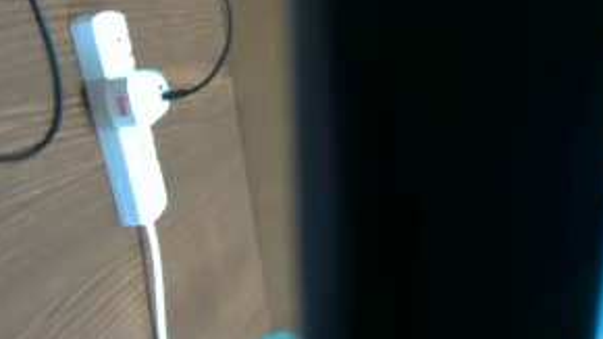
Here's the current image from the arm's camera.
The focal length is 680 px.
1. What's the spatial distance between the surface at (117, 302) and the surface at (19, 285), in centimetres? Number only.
13.5
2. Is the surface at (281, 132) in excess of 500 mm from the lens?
yes
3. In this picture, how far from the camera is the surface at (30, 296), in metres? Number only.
0.562
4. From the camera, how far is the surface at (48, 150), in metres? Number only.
0.601
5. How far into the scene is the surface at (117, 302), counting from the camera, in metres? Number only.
0.677
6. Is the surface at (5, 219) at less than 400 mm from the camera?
no
